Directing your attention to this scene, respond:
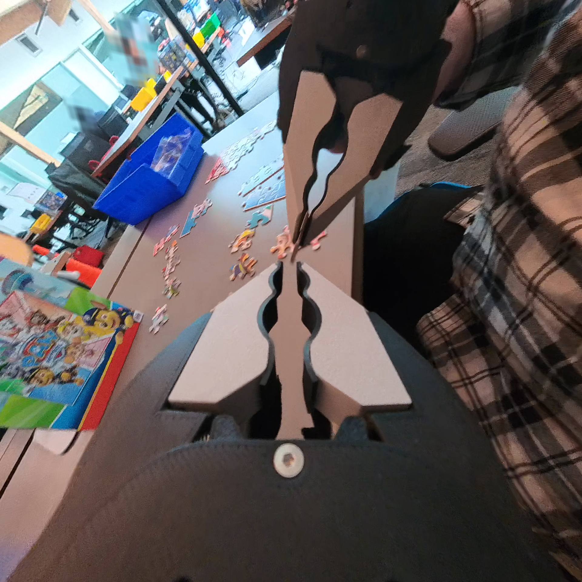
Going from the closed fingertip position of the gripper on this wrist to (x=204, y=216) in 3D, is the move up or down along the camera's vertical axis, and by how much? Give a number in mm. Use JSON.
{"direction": "up", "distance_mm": 131}

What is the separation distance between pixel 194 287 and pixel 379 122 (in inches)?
12.60

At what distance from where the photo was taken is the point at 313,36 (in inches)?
5.50

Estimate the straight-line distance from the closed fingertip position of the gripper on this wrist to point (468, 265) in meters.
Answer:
0.18

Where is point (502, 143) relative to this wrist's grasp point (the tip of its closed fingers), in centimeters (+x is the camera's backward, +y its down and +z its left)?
(-1.0, -8.2, -14.0)

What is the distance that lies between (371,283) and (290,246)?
0.436ft

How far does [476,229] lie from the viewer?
22.0cm

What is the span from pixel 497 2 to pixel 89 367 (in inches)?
21.70

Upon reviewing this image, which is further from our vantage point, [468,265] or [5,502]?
[5,502]

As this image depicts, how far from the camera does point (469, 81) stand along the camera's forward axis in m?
0.20

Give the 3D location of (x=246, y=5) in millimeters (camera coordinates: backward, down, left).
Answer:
(-1410, -1650, 258)

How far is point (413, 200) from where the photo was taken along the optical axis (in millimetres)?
377

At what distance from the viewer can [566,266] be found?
0.426 feet

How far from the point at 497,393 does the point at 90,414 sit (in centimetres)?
47.8

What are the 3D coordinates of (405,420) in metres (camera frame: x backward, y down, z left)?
(-0.060, 0.032, -0.028)

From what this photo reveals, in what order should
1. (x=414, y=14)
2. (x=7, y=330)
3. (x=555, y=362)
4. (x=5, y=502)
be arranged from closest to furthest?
(x=414, y=14) → (x=555, y=362) → (x=7, y=330) → (x=5, y=502)

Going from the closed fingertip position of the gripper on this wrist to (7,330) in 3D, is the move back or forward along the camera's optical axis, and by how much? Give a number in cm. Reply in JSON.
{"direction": "forward", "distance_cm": 13.4}

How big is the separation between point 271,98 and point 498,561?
751 mm

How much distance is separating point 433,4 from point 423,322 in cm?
26.4

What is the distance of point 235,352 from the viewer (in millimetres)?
78

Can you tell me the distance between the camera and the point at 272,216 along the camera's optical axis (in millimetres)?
347

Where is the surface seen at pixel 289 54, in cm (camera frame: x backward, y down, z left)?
(-14.4, -14.0, 0.1)

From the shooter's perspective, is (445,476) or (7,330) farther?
(7,330)

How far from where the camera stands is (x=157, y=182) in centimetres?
57.2

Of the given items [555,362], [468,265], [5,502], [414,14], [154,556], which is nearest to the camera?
[154,556]

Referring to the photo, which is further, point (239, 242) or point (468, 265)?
point (239, 242)

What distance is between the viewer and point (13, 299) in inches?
11.61
